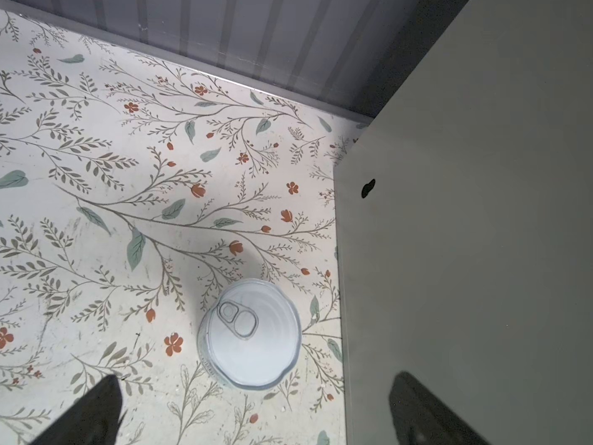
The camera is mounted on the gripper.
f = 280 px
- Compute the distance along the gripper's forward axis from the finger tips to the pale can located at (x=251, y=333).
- 0.093 m
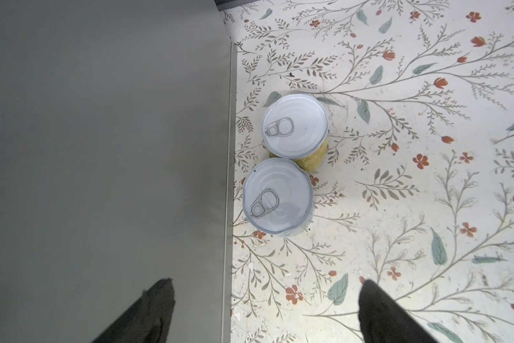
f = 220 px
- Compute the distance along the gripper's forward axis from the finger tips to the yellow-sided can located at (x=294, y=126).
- 0.175 m
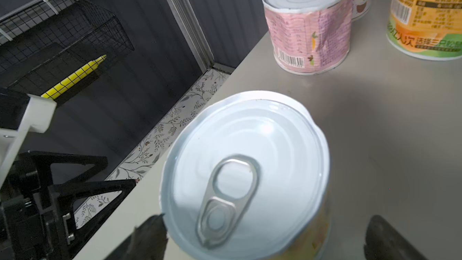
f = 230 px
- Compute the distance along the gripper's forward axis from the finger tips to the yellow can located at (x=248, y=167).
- 0.015 m
